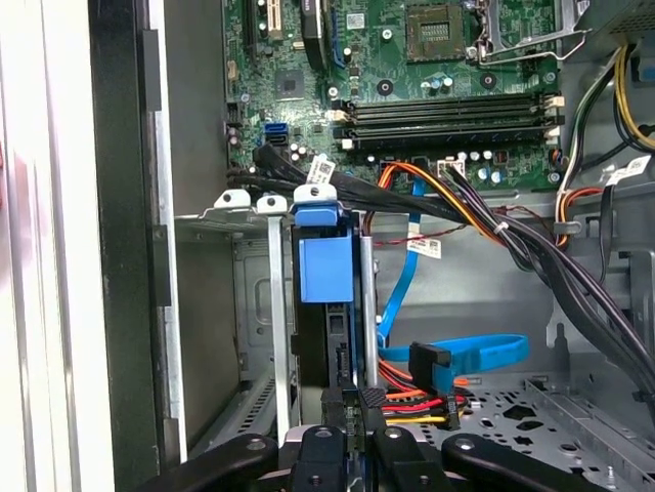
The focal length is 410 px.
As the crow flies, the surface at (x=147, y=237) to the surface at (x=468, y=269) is 0.242 meters.
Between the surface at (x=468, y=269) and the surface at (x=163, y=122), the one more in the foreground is the surface at (x=163, y=122).
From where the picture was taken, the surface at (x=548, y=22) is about 0.289 meters away.
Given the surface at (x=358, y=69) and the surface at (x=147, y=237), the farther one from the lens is the surface at (x=358, y=69).
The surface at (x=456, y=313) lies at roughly 0.316 meters from the camera.
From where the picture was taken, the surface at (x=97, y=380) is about 0.340 meters away.
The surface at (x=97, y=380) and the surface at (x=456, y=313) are 0.302 meters apart.
